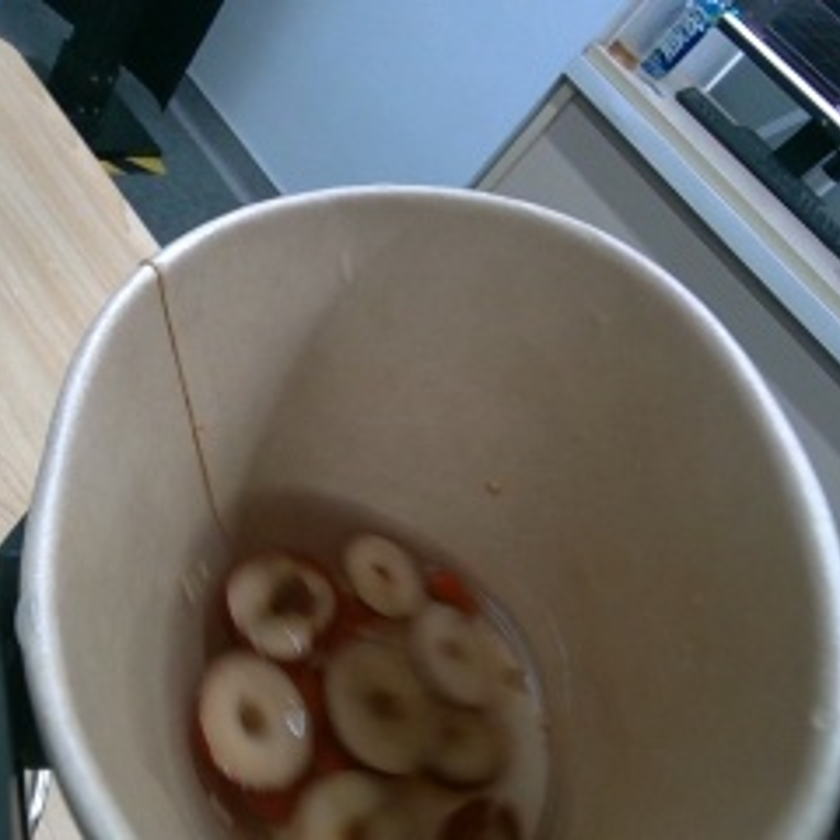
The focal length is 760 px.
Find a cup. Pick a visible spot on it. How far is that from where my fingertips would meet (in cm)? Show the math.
Where the fingertips would meet: at (376, 464), depth ≈ 11.2 cm
Cup: at (558, 474), depth ≈ 11.3 cm
Ahead = object depth - fingertip depth = 11.3 - 11.2 = 0.1 cm
Right of the fingertips ≈ 2.7 cm
Down from the fingertips ≈ 0.2 cm
Total distance = sqrt(ahead^2 + right^2 + down^2) = sqrt(0.1^2 + 2.7^2 + 0.2^2) = 2.7 cm
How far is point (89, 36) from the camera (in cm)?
150.3
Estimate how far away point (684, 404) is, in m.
0.085
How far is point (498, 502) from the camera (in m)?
0.130
